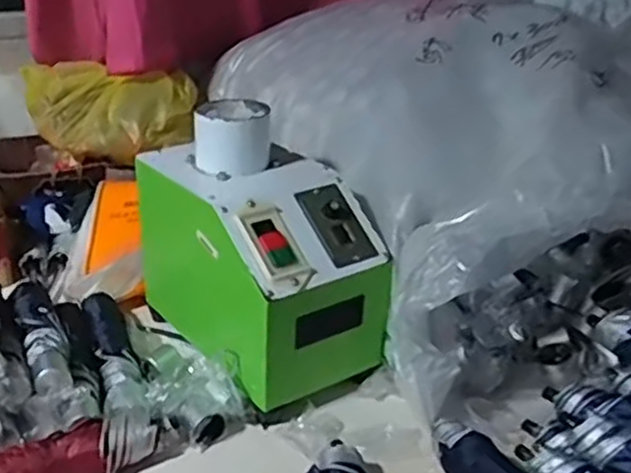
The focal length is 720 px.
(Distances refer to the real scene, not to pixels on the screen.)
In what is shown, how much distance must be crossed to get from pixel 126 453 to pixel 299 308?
230 millimetres

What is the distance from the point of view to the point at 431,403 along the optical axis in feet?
2.500

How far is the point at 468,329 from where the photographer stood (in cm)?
84.4

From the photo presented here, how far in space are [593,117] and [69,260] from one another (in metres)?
0.704

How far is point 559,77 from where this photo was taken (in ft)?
2.931

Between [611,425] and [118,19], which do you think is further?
[118,19]

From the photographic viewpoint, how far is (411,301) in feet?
2.389

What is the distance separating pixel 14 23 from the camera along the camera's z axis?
120.3 centimetres

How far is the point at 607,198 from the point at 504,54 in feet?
0.962

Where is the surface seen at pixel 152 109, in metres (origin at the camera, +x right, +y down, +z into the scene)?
(-0.272, -0.207, 1.184)

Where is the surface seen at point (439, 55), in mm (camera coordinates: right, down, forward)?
(154, -231, 990)

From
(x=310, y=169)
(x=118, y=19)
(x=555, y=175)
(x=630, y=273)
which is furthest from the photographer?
(x=118, y=19)

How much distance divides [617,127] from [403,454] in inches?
16.19

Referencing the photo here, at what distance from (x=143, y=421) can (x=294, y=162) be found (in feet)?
1.141

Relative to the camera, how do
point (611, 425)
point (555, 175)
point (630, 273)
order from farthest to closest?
point (630, 273)
point (555, 175)
point (611, 425)

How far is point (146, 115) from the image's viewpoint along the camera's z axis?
118.0cm

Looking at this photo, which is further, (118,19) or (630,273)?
(118,19)

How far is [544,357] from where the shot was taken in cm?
86.9

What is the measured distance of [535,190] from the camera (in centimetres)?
76.5

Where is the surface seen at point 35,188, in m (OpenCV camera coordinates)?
(-0.468, -0.080, 1.164)

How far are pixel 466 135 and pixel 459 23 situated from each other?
8.73 inches

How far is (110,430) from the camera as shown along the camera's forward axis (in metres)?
0.693

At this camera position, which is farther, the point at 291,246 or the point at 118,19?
the point at 118,19
